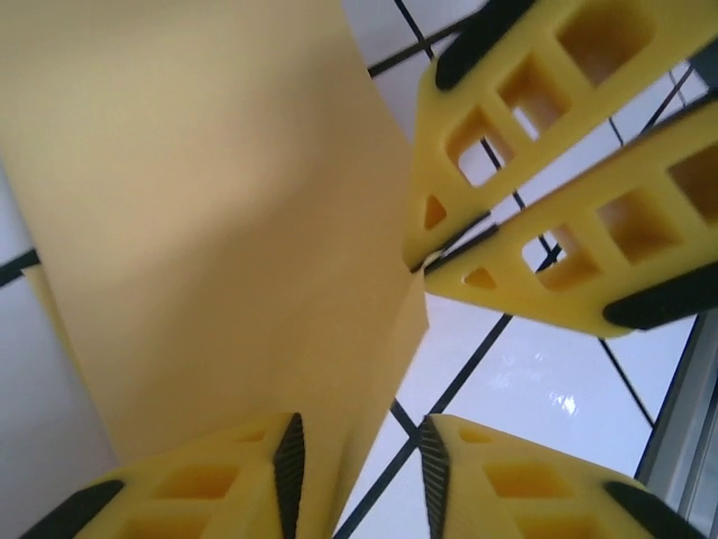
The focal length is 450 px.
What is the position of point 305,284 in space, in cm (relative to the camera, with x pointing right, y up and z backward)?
(-1.4, -0.4, -12.4)

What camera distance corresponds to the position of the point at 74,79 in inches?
4.05

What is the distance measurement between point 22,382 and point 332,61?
122 mm

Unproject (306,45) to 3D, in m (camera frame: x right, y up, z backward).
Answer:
(-0.016, 0.072, -0.140)

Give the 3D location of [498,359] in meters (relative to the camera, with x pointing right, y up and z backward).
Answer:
(0.051, -0.032, -0.160)

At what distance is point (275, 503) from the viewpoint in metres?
0.076

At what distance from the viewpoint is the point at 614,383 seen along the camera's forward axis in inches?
7.70

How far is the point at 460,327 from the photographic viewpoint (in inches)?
6.03

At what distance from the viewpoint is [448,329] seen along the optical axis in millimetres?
150

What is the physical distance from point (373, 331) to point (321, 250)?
0.029 m

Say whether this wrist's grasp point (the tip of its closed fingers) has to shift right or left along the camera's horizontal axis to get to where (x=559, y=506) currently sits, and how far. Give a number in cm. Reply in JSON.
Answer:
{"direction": "right", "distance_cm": 2.5}

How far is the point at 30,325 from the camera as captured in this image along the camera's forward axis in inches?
3.59

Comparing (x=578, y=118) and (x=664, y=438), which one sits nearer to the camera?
(x=578, y=118)

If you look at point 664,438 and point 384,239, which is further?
point 664,438

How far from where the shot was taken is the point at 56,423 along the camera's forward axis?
0.091 metres

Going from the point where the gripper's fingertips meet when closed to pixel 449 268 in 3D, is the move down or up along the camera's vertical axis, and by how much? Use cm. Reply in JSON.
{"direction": "up", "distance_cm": 3.5}

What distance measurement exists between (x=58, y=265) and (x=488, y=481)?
0.312ft

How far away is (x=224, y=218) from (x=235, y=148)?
0.020m

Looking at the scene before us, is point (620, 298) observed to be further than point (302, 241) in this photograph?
No

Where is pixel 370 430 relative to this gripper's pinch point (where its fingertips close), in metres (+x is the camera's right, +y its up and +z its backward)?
(0.003, -0.011, -0.032)

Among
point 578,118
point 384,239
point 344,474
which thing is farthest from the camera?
point 384,239

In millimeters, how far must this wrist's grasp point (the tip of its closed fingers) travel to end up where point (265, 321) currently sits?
40

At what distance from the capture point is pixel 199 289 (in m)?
0.110

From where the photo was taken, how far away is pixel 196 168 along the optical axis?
115 mm

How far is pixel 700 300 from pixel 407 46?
0.136 metres

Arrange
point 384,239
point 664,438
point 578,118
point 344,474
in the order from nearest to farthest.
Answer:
1. point 578,118
2. point 344,474
3. point 384,239
4. point 664,438

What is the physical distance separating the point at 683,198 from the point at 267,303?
9.1 centimetres
